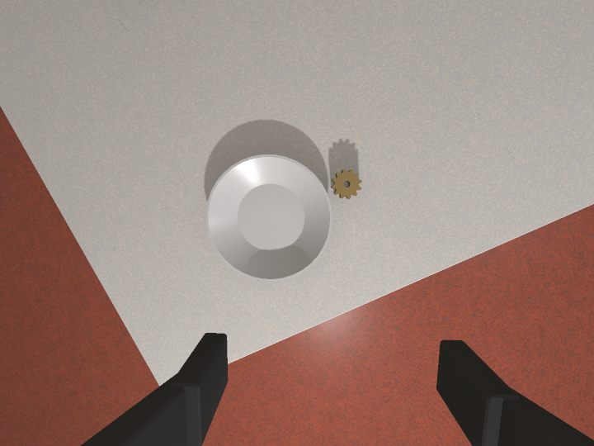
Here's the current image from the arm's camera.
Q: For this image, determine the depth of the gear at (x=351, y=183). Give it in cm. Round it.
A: 33 cm
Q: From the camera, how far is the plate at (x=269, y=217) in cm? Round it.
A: 36 cm
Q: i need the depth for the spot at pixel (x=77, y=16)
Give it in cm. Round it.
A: 35 cm
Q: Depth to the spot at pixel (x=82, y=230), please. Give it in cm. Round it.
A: 38 cm
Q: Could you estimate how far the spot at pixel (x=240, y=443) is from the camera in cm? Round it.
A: 141 cm
